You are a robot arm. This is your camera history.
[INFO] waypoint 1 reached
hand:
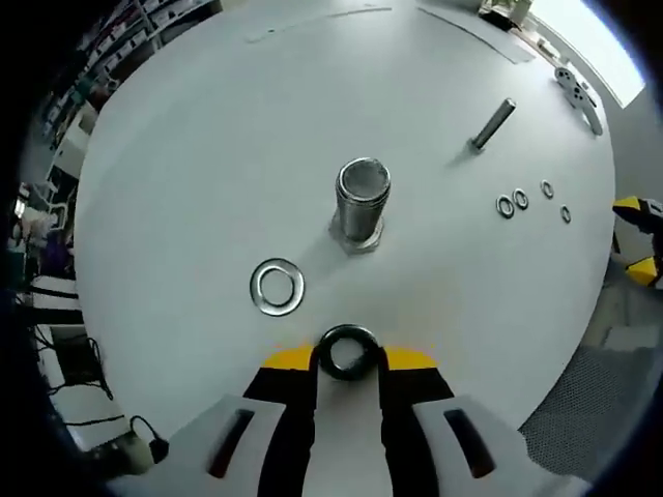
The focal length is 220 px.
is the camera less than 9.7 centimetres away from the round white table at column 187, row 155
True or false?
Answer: False
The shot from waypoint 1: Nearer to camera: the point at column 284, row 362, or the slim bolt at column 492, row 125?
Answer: The point at column 284, row 362
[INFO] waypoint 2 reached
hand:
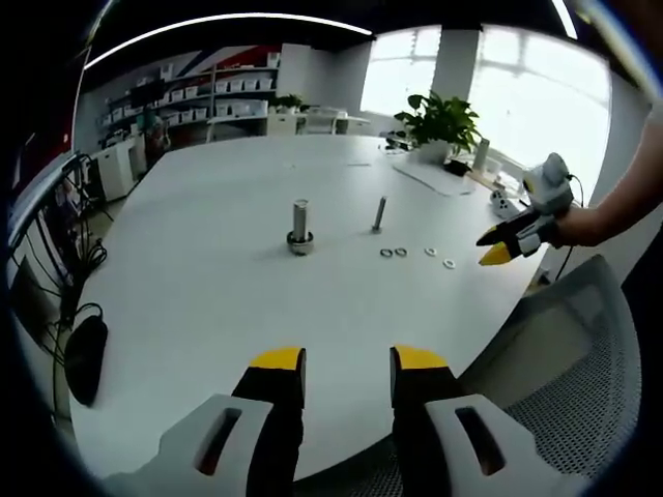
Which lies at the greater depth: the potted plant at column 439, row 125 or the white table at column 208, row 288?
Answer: The potted plant
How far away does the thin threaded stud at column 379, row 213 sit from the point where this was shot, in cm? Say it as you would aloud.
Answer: Thirty-three centimetres
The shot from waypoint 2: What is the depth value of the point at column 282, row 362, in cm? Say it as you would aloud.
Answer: Nine centimetres
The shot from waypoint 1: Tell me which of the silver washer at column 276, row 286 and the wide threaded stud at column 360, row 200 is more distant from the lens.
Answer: The silver washer
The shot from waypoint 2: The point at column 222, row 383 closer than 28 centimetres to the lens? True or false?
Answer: True
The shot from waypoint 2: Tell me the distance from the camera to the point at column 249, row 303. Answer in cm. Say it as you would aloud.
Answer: Twenty-one centimetres
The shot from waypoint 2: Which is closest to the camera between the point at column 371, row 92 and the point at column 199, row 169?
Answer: The point at column 199, row 169
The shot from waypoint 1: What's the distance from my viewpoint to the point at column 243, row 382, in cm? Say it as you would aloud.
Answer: Twelve centimetres
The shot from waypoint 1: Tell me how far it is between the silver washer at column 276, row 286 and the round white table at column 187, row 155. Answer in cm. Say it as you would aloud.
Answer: Sixteen centimetres
